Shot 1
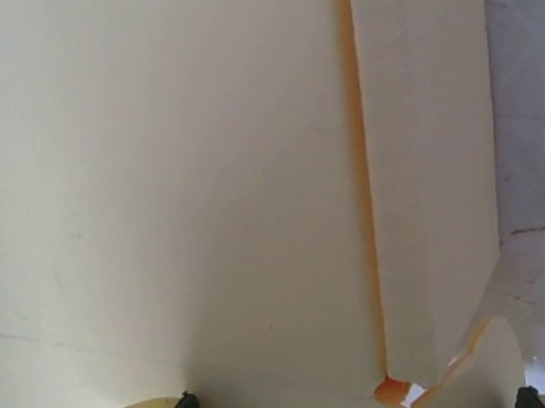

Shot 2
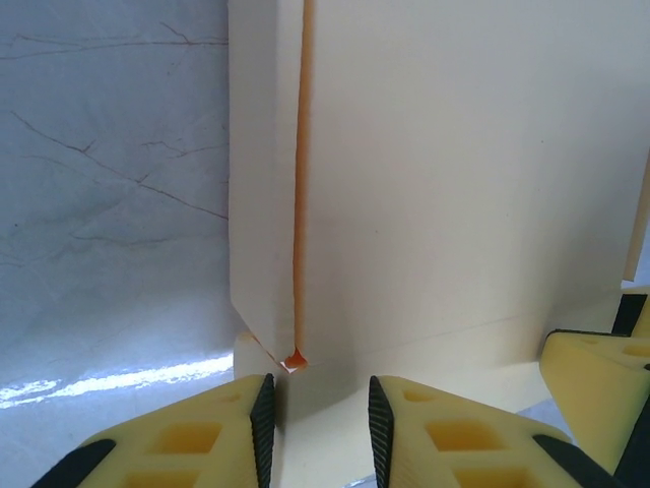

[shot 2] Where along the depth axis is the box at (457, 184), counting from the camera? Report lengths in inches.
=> 4.0 inches
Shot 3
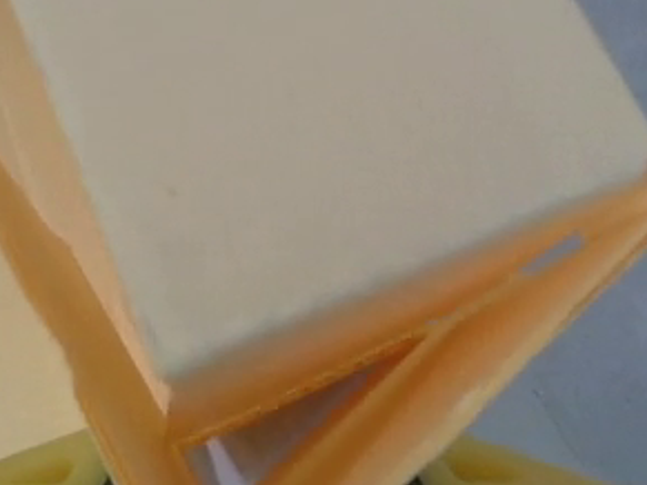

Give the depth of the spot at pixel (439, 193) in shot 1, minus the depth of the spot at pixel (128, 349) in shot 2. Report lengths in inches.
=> -1.4 inches
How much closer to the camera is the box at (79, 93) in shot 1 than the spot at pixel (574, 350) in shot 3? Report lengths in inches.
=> 2.6 inches
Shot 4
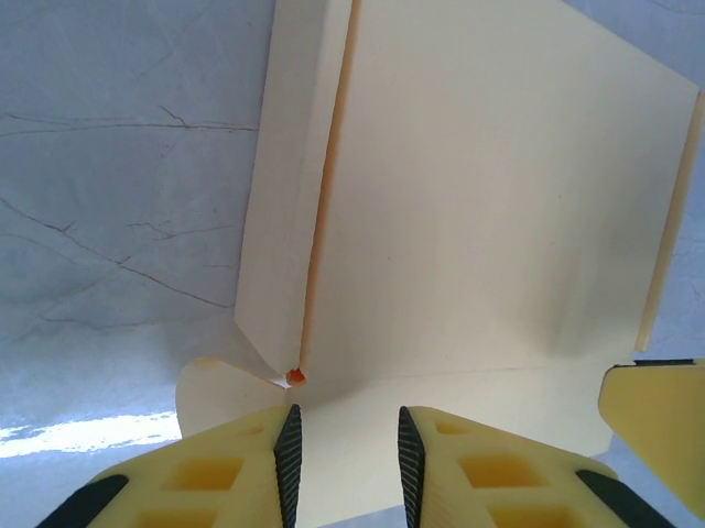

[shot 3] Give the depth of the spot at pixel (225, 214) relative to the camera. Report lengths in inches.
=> 2.4 inches
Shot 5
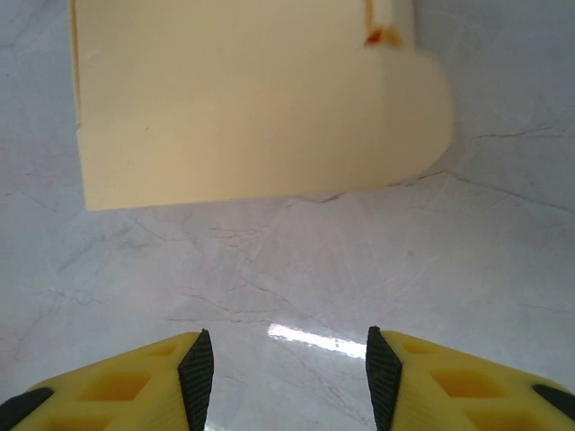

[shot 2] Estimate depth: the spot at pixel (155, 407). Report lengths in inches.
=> 4.8 inches
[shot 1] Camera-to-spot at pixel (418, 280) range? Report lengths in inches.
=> 3.1 inches
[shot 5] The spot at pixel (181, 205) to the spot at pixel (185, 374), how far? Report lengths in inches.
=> 5.6 inches
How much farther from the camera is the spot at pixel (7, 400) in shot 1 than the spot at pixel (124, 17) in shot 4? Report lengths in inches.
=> 1.1 inches
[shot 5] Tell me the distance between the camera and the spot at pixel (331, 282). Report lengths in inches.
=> 6.3 inches
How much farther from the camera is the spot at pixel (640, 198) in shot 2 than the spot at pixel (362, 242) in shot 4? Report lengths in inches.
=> 1.7 inches
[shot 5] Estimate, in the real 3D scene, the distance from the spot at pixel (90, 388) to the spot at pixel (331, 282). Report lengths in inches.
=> 4.4 inches
